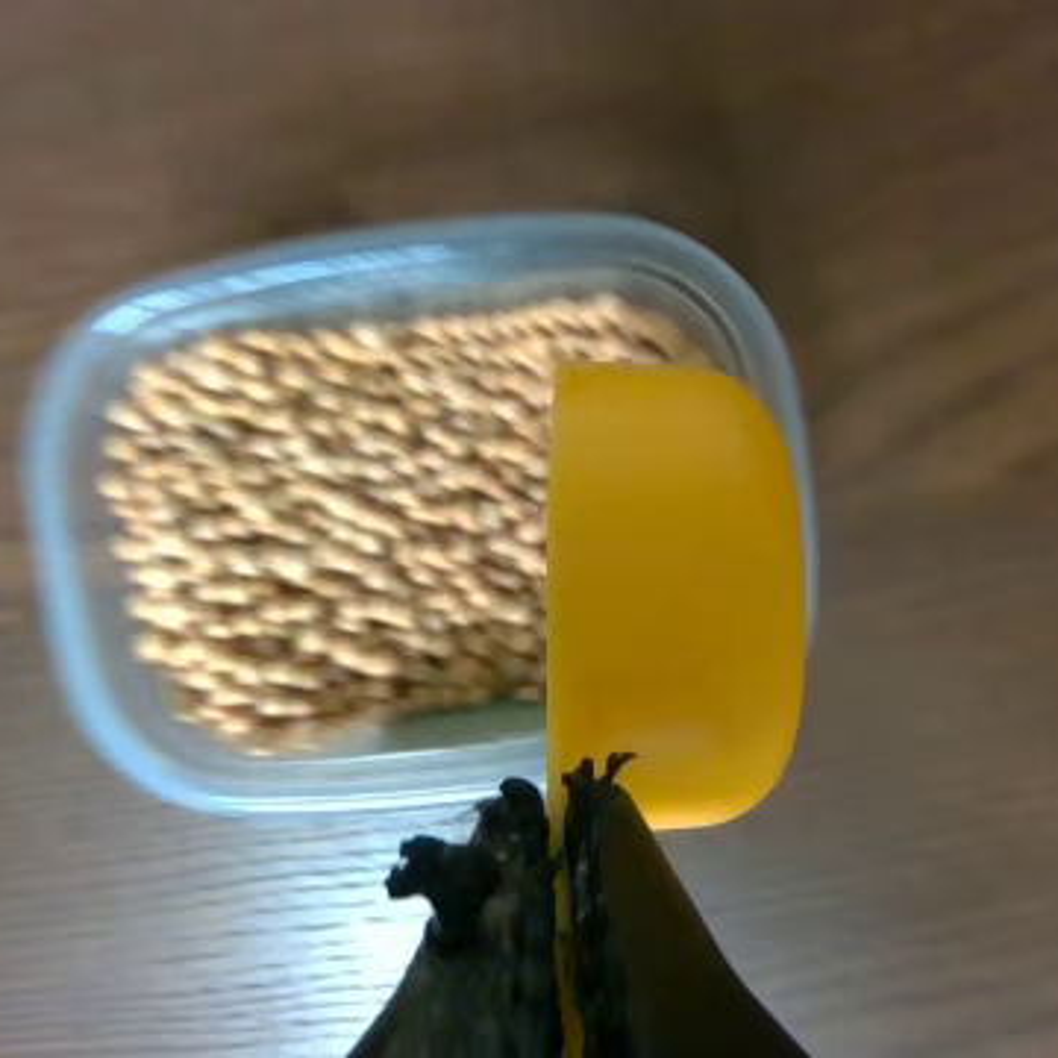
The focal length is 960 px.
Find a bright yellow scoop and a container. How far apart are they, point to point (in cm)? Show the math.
Bright yellow scoop: at (677, 559), depth ~ 11.4 cm
Container: at (489, 263), depth ~ 19.7 cm
Difference in the image plane ~ 6.4 cm
Depth difference = 19.7 - 11.4 = 8.3 cm
Straight-line distance = sqrt(difference in the image plane**2 + depth difference**2) = sqrt(6.4**2 + 8.3**2) = 10.5 cm
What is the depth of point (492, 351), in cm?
22.3
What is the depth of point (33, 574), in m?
0.278
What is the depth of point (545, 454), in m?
0.231
